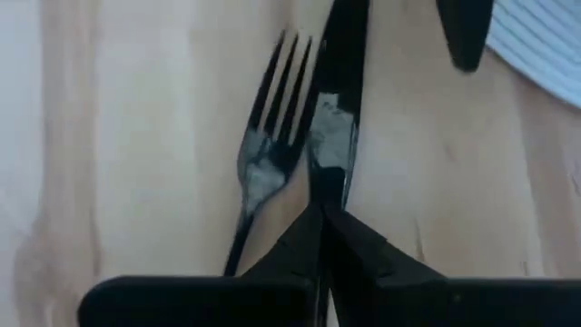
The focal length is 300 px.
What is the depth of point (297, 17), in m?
0.124
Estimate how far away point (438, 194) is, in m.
0.119
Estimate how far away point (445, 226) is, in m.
0.118
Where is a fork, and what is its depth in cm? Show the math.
Location: (270, 150)
Opposite edges: (241, 148), (296, 165)
Size in pixels = √((296 - 241)² + (165 - 148)²) = 58 px
Real size ≈ 2.3 cm
Distance = focal length · real size / size in pixels = 300 · 2.3 / 58 = 11.9 cm
